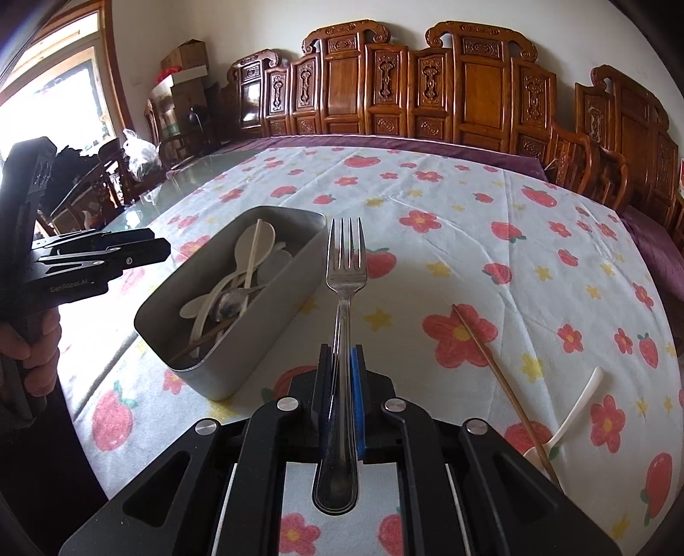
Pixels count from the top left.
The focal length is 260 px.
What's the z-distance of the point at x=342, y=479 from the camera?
0.085 m
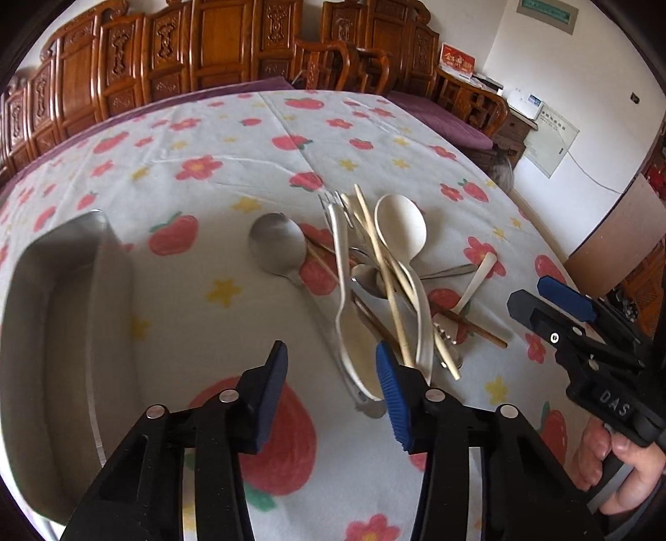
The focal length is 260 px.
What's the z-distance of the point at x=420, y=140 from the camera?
0.385 m
